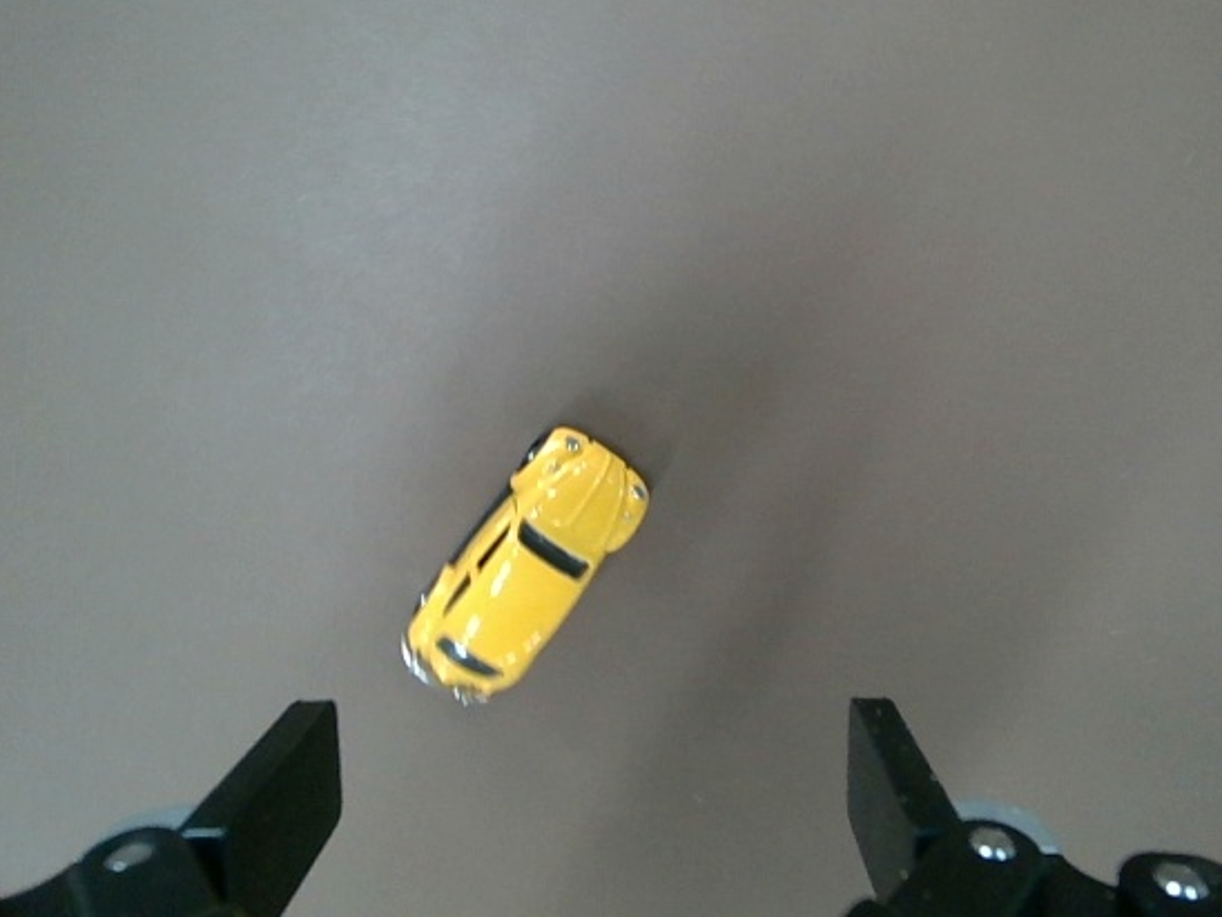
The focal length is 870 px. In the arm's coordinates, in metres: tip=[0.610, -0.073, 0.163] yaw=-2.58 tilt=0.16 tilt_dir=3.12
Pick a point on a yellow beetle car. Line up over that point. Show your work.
Yellow beetle car: at (571, 505)
Going straight down, the gripper lands at: (565, 488)
Gap right in the image ~ 0.002 m
Gap up in the image ~ -0.006 m
Image right, in the arm's axes = (cos(yaw), sin(yaw)) = (cos(-2.58), sin(-2.58)) = (-0.846, -0.533)
Image up, in the arm's axes = (-sin(yaw), cos(yaw)) = (0.533, -0.846)
Move = gap right * image right + gap up * image up = 0.002 * (-0.846, -0.533) + (-0.006) * (0.533, -0.846) = (-0.005, 0.004) m
Target = tip + move = (0.610, -0.073) + (-0.005, 0.004) = (0.605, -0.069) m
Length of the move = sqrt((-0.005)**2 + 0.004**2) = 0.006 m
Lined up before moving (within 0.02 m)? 0.006 < 0.02, so yes
